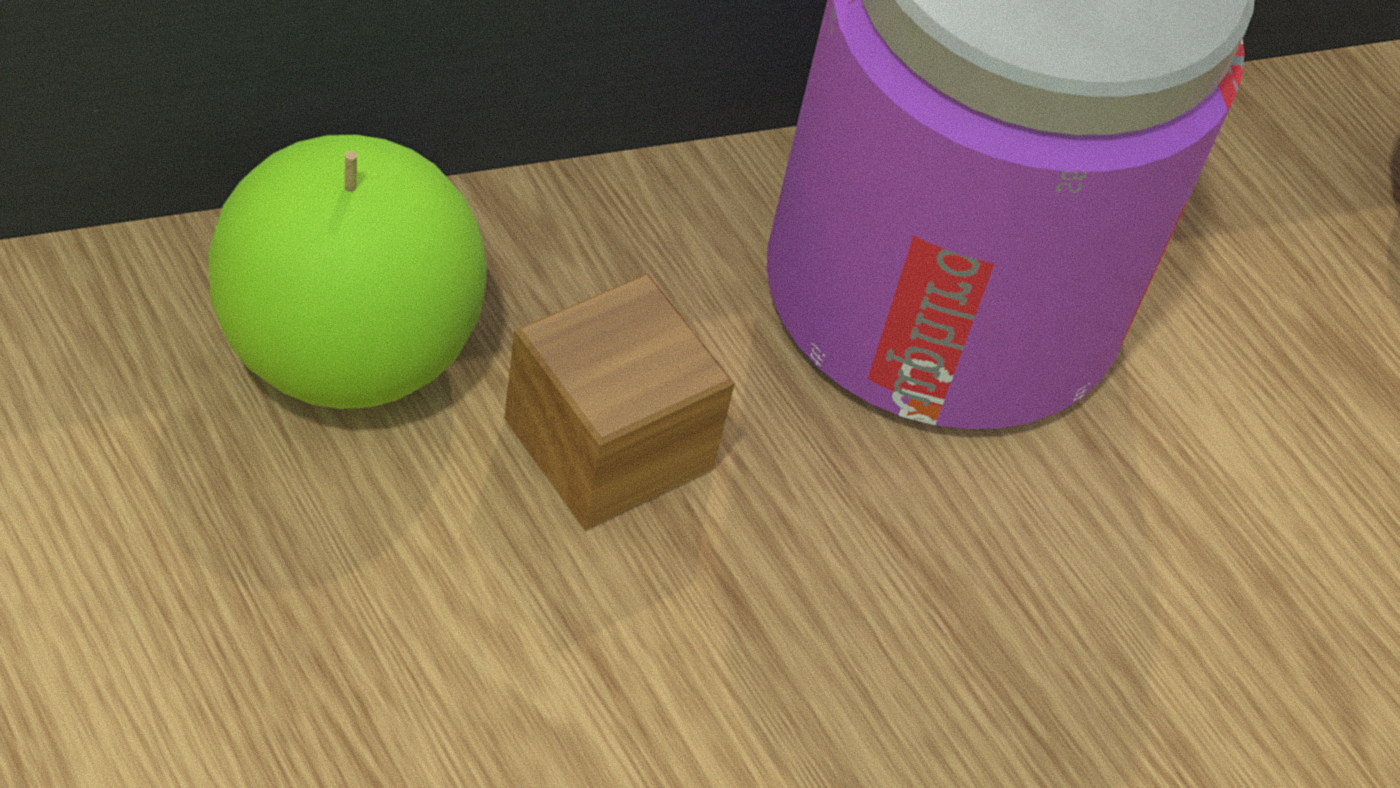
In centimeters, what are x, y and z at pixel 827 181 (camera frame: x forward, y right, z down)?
(50.7, 2.8, -4.6)

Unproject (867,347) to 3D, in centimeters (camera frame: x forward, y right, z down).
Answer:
(52.6, 3.8, -1.0)

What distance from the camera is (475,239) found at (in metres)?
0.506

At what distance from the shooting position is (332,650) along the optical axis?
488 mm

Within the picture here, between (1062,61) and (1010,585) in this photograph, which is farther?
(1010,585)

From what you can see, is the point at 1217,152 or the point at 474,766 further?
the point at 1217,152

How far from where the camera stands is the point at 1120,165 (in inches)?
18.50

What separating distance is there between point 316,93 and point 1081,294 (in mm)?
179

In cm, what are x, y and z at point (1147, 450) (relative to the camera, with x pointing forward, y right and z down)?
(54.9, 10.5, 1.3)

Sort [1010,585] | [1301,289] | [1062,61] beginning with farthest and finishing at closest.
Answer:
[1301,289] > [1010,585] > [1062,61]

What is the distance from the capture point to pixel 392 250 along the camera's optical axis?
1.598 feet

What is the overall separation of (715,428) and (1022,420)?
0.250 ft

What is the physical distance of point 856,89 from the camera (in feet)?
1.582

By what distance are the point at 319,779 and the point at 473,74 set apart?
17.1 cm

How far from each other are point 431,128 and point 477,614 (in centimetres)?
12.5

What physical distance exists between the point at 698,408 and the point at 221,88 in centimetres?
13.0

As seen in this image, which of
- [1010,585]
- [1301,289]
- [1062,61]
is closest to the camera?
[1062,61]

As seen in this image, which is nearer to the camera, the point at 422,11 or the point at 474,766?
the point at 474,766

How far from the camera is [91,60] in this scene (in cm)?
50.4

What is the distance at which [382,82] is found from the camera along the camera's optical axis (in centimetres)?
53.7

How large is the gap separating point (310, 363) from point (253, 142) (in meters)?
0.074

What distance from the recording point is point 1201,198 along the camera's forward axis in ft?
1.971

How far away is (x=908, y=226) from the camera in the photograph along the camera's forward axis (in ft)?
1.615
